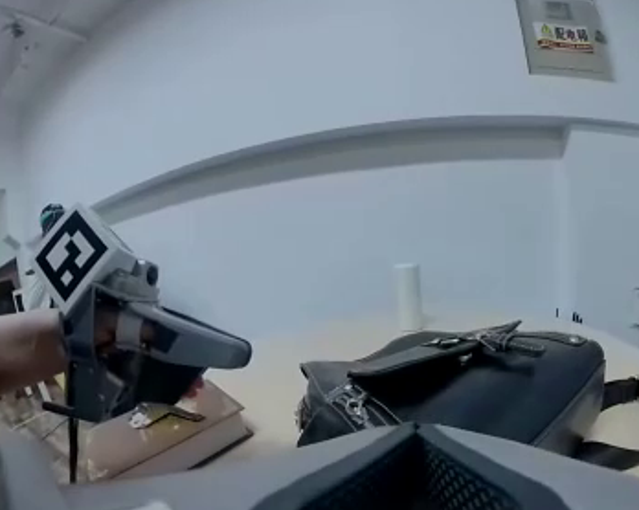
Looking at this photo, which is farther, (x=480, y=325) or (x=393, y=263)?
(x=393, y=263)

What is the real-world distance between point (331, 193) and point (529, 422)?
1268 mm

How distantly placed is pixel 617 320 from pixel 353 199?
1.404 meters

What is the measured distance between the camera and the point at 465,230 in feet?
3.664

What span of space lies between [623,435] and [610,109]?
1339 millimetres

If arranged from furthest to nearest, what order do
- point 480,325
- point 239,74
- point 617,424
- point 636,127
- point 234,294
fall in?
point 234,294 → point 239,74 → point 636,127 → point 480,325 → point 617,424

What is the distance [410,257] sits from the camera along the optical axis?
3.999ft

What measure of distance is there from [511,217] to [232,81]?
147.4cm

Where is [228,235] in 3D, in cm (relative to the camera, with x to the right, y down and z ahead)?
(-48.4, -10.5, 155.2)

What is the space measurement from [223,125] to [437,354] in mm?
1479

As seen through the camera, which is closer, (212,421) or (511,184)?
(212,421)

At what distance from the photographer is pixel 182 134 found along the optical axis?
146.7 cm

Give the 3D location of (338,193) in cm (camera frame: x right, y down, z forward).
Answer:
(8.2, -28.6, 131.3)

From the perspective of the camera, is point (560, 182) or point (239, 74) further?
point (239, 74)

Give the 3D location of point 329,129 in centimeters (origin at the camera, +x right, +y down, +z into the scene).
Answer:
(2.2, -52.9, 117.0)

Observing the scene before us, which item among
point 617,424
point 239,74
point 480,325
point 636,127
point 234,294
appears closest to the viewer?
point 617,424

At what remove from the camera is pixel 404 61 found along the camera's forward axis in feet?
3.381

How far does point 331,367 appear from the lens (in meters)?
0.311

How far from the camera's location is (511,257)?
104.6cm

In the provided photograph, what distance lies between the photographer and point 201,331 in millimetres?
223

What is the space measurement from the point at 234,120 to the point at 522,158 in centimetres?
133.8

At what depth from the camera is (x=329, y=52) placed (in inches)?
45.08

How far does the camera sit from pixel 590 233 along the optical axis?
0.835 meters
